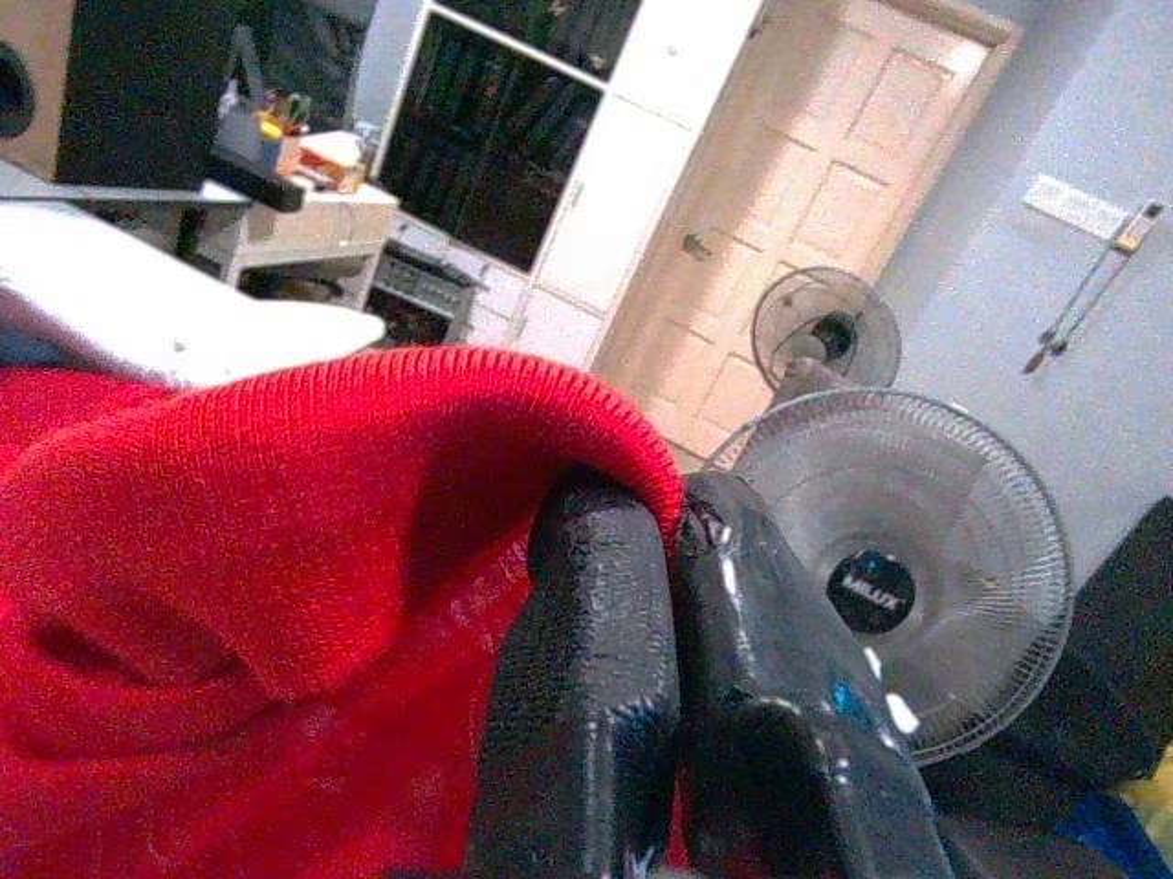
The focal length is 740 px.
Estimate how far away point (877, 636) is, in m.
0.767
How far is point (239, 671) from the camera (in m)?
0.102
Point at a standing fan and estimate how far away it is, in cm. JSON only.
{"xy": [917, 552], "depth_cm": 75.2}
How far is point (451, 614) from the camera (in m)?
0.102
